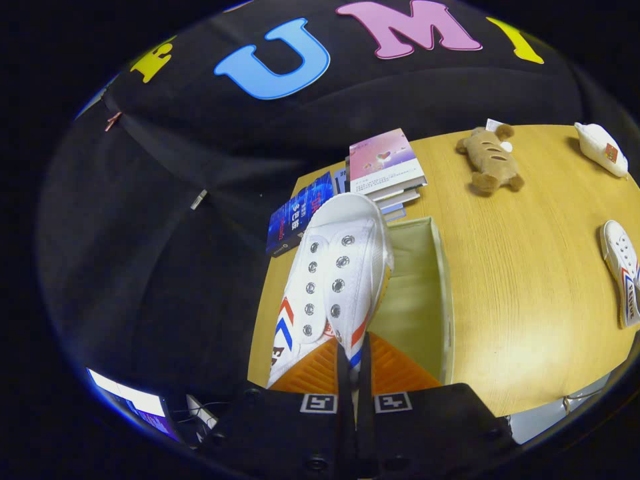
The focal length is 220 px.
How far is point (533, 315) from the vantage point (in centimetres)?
19.3

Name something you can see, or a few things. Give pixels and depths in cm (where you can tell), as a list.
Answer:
- brown plush toy [490, 160]: 32.6 cm
- lit screen [137, 403]
- open beige storage box [440, 293]
- white packet [600, 150]
- white canvas shoe [333, 277]
- blue book [297, 217]: 61.0 cm

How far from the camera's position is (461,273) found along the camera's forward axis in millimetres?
317

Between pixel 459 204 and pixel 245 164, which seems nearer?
pixel 459 204

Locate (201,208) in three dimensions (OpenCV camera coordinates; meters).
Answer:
(-0.570, -0.173, 0.923)

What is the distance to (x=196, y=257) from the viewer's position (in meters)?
0.853

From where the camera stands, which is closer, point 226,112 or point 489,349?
point 489,349

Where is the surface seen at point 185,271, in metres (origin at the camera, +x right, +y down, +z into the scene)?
(-0.579, 0.139, 0.799)

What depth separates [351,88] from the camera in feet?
1.686

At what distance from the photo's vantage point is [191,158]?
2.645 feet

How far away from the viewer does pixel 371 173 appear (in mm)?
459

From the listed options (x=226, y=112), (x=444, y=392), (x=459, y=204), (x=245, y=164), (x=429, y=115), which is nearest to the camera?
(x=444, y=392)

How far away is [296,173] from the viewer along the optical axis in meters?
0.893

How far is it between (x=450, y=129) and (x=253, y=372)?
3.380 ft

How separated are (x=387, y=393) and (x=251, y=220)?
1.103 meters

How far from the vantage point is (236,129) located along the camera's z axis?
0.701 meters

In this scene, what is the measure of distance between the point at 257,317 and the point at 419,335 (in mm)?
434

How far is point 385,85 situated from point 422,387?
0.752m
